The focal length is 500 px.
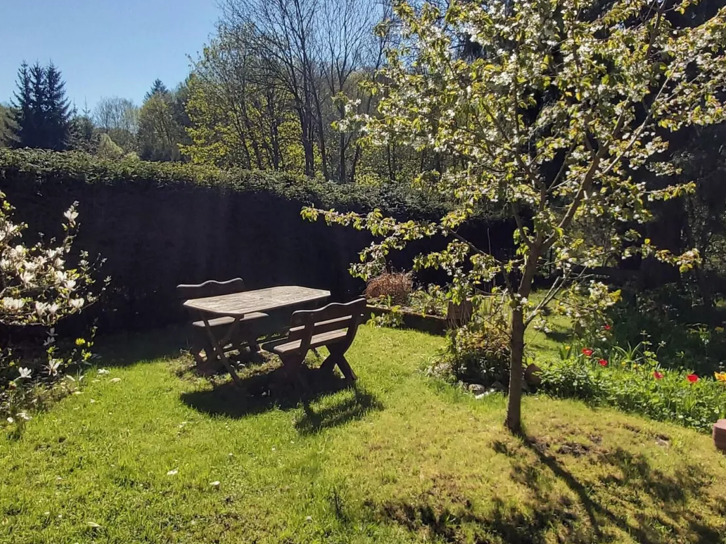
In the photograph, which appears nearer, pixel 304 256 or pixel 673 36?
pixel 673 36

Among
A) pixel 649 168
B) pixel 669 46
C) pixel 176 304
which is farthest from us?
pixel 176 304

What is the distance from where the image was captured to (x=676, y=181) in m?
8.42

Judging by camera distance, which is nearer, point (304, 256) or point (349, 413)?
point (349, 413)

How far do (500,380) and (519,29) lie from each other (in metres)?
3.53

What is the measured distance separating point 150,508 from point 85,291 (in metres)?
4.29

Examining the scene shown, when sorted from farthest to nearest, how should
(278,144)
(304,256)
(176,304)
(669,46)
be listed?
(278,144) > (304,256) > (176,304) > (669,46)

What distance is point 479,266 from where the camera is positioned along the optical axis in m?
3.82

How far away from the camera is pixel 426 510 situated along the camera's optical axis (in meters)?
3.16

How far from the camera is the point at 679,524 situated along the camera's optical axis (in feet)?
10.1

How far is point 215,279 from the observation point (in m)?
8.08

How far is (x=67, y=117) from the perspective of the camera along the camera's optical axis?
34907 mm

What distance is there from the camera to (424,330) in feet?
25.3

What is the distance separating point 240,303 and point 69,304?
169cm

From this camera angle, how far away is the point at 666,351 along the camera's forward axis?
6.66 m

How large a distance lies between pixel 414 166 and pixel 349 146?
318 centimetres

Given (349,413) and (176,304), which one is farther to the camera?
(176,304)

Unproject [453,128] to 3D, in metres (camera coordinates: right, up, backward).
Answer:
(0.68, 1.08, -3.73)

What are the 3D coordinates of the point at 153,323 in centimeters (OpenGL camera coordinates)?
(-309, -75, -735)

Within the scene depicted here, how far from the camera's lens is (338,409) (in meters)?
4.65

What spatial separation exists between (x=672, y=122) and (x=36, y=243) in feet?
22.0

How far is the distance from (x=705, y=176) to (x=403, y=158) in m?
16.3

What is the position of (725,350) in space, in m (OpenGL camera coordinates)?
(4.67, -1.00, -6.54)
